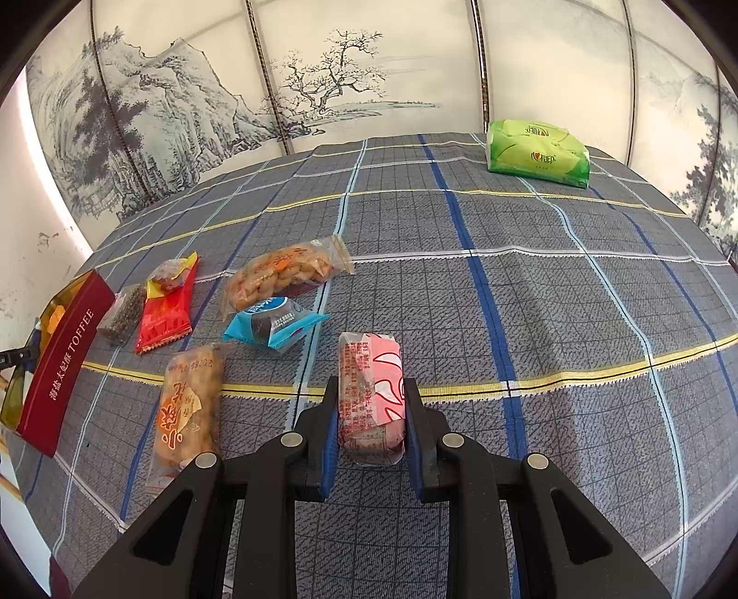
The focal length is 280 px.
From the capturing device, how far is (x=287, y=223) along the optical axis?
0.894ft

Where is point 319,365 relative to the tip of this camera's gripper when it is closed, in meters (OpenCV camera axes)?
(-0.028, -0.008, 0.021)

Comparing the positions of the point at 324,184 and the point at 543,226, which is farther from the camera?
the point at 324,184

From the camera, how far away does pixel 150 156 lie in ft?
1.810

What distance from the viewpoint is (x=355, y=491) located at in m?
0.102

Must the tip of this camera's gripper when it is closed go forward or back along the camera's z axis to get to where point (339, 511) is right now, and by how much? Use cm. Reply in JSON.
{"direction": "back", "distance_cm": 3.3}

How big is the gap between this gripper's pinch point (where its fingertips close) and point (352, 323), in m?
0.050

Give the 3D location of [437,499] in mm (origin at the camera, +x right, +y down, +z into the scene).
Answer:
(18, 51, 63)

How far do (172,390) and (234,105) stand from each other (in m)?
0.715

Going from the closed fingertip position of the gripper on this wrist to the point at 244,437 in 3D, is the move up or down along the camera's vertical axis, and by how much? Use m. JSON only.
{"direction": "down", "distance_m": 0.028}

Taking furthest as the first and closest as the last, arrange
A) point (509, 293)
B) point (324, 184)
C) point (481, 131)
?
point (481, 131)
point (324, 184)
point (509, 293)

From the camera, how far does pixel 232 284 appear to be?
189 mm

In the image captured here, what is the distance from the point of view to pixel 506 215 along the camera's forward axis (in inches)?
8.83

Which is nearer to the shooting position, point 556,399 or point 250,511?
point 250,511

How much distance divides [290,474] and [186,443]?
8.1cm

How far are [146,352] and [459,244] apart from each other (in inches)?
10.52

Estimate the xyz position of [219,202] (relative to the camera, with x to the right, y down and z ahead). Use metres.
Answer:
(-0.241, -0.176, 0.384)

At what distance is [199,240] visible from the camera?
0.980 feet

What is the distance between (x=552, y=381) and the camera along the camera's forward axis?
0.118 m

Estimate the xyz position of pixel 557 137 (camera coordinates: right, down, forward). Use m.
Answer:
(0.239, -0.223, 0.250)

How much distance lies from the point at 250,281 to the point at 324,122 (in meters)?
0.577

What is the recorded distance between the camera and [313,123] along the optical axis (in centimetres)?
56.5

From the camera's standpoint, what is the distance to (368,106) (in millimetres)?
527

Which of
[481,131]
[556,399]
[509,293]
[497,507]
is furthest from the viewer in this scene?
[481,131]

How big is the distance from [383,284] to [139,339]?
0.206m

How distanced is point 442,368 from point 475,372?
0.055ft

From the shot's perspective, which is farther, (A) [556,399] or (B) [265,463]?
(A) [556,399]
